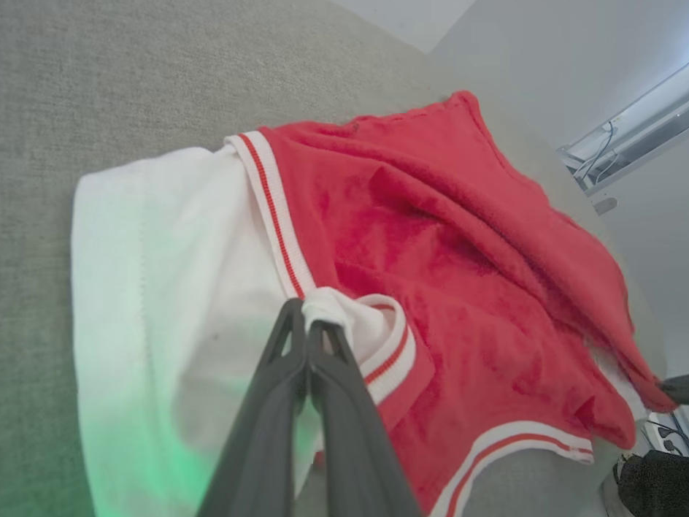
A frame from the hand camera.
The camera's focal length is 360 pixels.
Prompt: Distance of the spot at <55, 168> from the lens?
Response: About 4.1 inches.

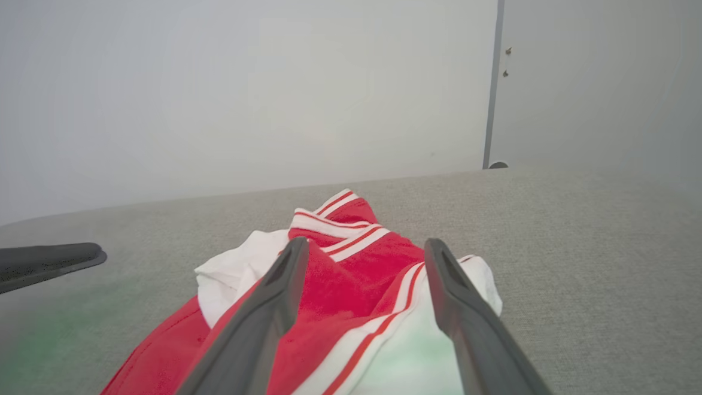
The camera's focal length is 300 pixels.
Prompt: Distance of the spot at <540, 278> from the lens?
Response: About 8.5 inches.

